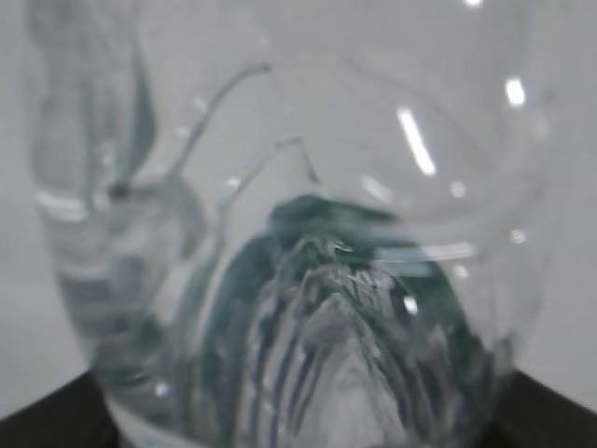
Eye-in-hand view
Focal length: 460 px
(1) Let me know the depth of the spot at <487, 429>. Answer in metres. Just the number.
Solution: 0.063
(2) What's the distance from my viewpoint to the spot at <1, 290>, in metres? Just the number.
Solution: 0.213
(3) Say how much deeper the spot at <292, 85> sits than the spot at <45, 319>. Answer in metres. Just the number.
Solution: 0.085
(4) Find the distance between the spot at <45, 319> and the spot at <503, 418>. Answer in metres. Just the number.
Solution: 0.234
(5) Camera distance of the spot at <541, 427>, in metres? Just the number.
Solution: 0.061
(6) What's the distance from my viewpoint to the spot at <503, 418>, in metres? Just the number.
Solution: 0.064
(7) Tell me if the spot at <81, 427> is nearer to the camera than 0.1 m.
Solution: Yep
